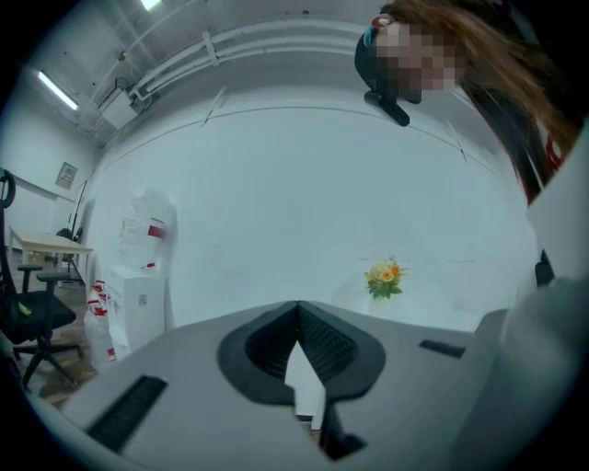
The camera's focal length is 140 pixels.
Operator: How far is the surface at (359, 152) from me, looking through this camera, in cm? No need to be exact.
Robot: 70 centimetres.
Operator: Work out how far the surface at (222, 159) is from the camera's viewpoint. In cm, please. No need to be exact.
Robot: 75 centimetres.
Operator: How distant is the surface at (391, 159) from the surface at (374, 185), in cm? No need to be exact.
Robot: 25 centimetres.
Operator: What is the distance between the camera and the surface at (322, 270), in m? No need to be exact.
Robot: 0.60 metres.
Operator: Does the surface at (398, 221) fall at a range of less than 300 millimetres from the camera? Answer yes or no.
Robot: No.
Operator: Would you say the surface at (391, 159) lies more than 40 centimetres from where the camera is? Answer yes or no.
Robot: Yes.
